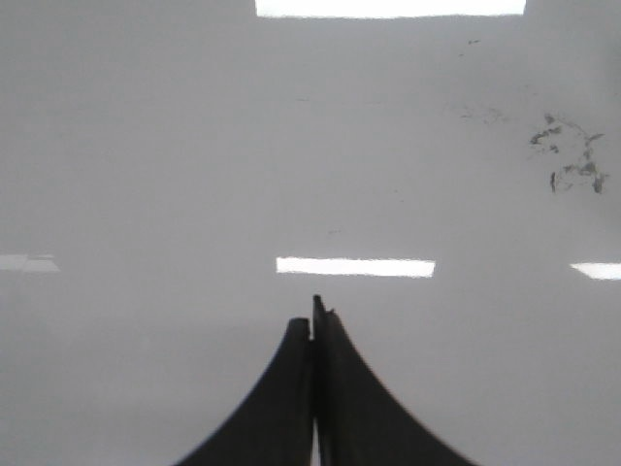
**Question:** So how far away from us is the spot at (357,394) in this picture? Answer in inches.
**Answer:** 3.1 inches.

**Question:** Tell me the distance from the viewpoint to the spot at (19,432). Answer in inches.
**Answer:** 12.8 inches.

**Question:** Range to the spot at (412,198)? Answer in inches.
**Answer:** 13.5 inches.

**Question:** depth of the spot at (527,350)
Answer in inches.
**Answer:** 12.8 inches.

